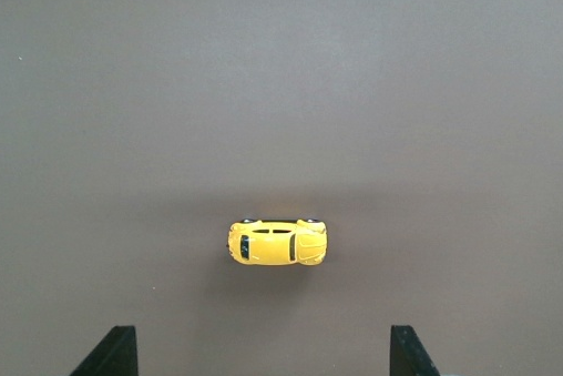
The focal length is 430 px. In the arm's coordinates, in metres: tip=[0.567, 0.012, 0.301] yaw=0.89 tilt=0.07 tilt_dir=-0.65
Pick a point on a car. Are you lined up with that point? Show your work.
Car: pixel (277, 243)
Spot straight below the gripper: (281, 185)
Offset right in the picture ≈ -0.005 m
Offset up in the picture ≈ -0.053 m
Picture right, in the arm's axes = (cos(yaw), sin(yaw)) = (cos(0.89), sin(0.89)) = (0.629, 0.777)
Picture up, in the arm's axes = (-sin(yaw), cos(yaw)) = (-0.777, 0.629)
Move = offset right × picture right + offset up × picture up = -0.005 × (0.629, 0.777) + (-0.053) × (-0.777, 0.629) = (0.038, -0.037) m
Goal = tip + move = (0.567, 0.012) + (0.038, -0.037) = (0.605, -0.025) m
Length of the move = √(0.038² + (-0.037)²) = 0.053 m
Lined up (within 0.02 m)? 0.053 ≥ 0.02, so no
